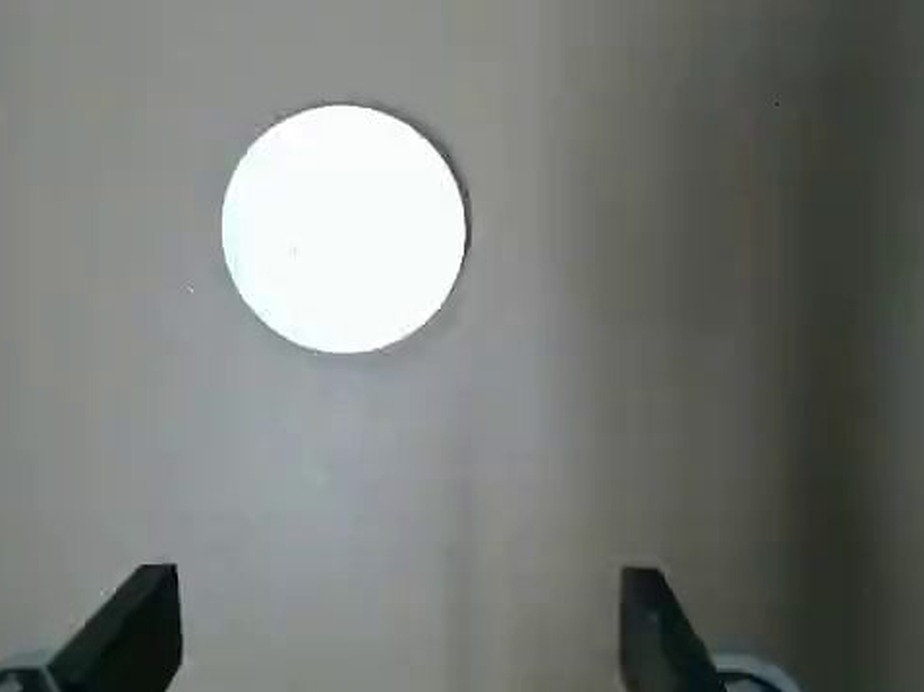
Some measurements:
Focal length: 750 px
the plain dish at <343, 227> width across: 19 centimetres.
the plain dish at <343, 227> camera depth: 58 centimetres.
